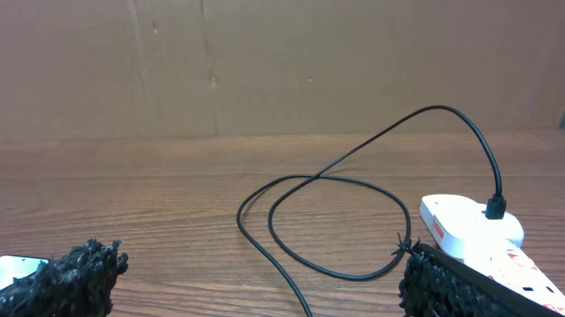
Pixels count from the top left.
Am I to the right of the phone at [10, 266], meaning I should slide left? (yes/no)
Yes.
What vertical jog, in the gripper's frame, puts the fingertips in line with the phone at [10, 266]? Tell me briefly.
Move 192 millimetres down.
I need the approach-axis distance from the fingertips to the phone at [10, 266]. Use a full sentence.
In the pointing direction, the distance still to close between the jaws and the phone at [10, 266] is 178 millimetres.
